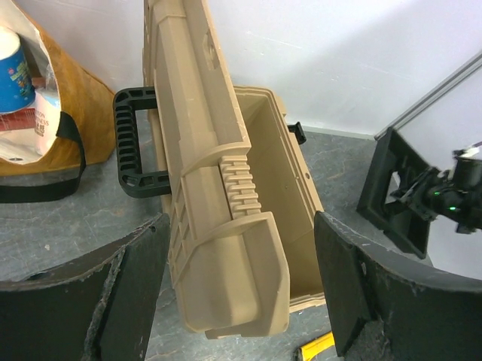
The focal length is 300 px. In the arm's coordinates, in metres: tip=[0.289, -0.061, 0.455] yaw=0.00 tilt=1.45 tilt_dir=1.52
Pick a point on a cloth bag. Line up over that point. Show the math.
Cloth bag: pixel (76, 131)
Where the gripper would land: (209, 255)
Gap right in the image ≈ -0.147 m
Gap up in the image ≈ 0.202 m
Image right, in the arm's axes = (cos(yaw), sin(yaw)) = (cos(0.00), sin(0.00)) = (1.000, 0.000)
Image up, in the arm's axes = (-sin(yaw), cos(yaw)) = (0.000, 1.000)
Move = gap right × image right + gap up × image up = -0.147 × (1.000, 0.000) + 0.202 × (0.000, 1.000) = (-0.147, 0.202) m
New position = tip + move = (0.289, -0.061) + (-0.147, 0.202) = (0.142, 0.141) m
Length of the move = √((-0.147)² + 0.202²) = 0.250 m
Already lined up (within 0.02 m)? 0.250 ≥ 0.02, so no
